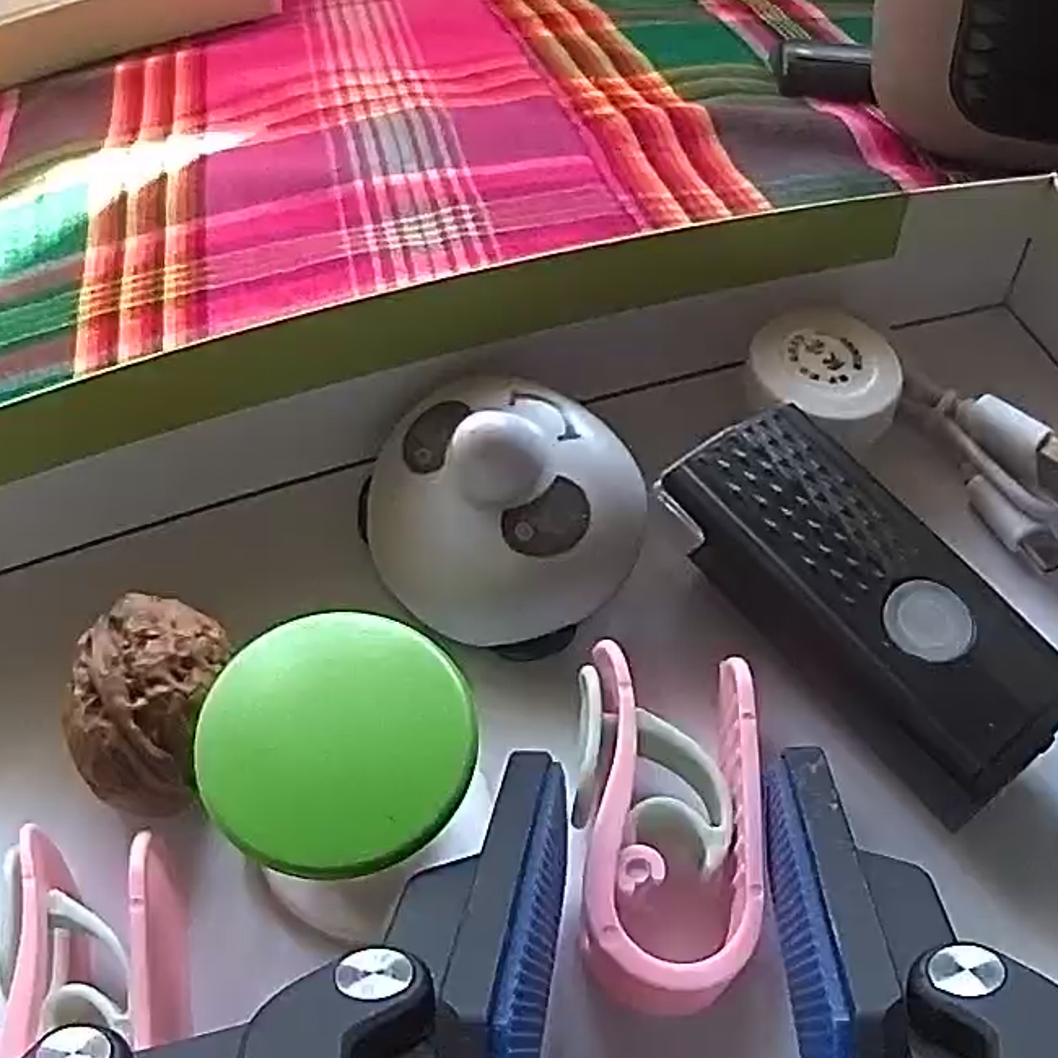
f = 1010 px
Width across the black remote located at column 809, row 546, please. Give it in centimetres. approximately 2.7 cm
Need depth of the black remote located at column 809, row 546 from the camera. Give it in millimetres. approximately 138 mm
